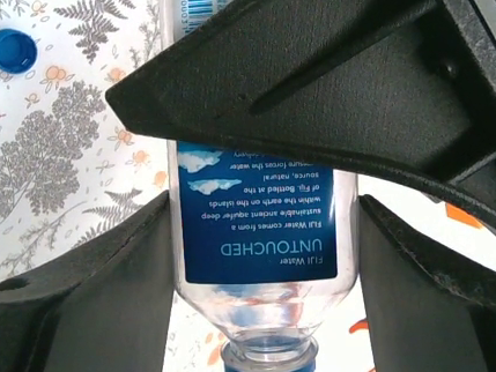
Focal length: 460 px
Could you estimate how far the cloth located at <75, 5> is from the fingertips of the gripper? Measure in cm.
It measures 29.3 centimeters.
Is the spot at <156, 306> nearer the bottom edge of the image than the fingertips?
Yes.
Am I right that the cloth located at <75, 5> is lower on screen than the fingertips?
No.
